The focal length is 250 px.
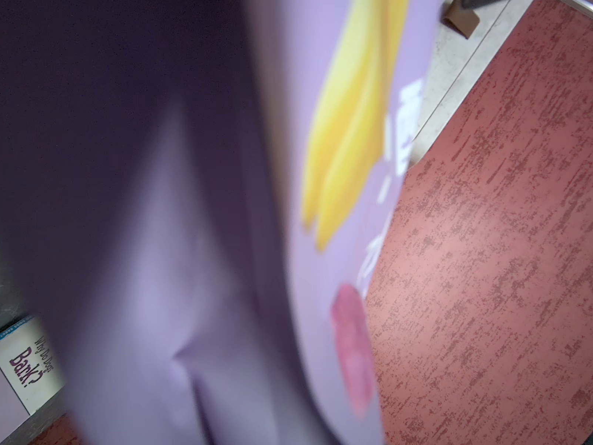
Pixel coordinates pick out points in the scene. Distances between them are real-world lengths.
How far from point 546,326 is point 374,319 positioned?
37.6 centimetres

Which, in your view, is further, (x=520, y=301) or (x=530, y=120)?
(x=520, y=301)

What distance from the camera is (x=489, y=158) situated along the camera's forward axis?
574 mm

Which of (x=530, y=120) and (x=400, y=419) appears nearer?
(x=530, y=120)

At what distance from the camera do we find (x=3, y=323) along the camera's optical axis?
0.669 ft

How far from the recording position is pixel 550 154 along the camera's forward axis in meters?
0.57

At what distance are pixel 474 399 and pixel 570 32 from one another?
2.565ft

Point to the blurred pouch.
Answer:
(181,231)

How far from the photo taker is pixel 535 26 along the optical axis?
546 mm

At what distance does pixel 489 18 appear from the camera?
0.914ft

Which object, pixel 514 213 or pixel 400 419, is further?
pixel 400 419

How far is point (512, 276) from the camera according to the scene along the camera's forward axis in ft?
1.95

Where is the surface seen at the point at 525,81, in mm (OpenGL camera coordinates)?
(488, 281, -555)

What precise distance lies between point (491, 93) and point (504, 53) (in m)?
0.08

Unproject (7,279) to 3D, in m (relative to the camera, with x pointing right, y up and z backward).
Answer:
(-0.228, -0.042, -0.185)

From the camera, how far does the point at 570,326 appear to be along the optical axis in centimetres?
59.7

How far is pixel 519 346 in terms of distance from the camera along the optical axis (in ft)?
2.00
